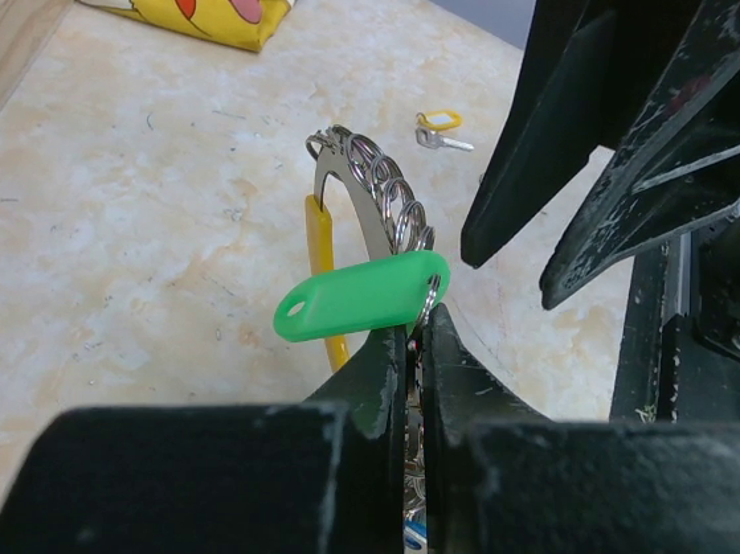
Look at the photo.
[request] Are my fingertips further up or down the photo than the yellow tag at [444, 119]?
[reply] down
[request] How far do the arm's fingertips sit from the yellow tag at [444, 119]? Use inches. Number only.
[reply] 13.9
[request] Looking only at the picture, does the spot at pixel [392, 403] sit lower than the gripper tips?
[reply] yes
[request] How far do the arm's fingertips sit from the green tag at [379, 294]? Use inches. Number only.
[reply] 1.1
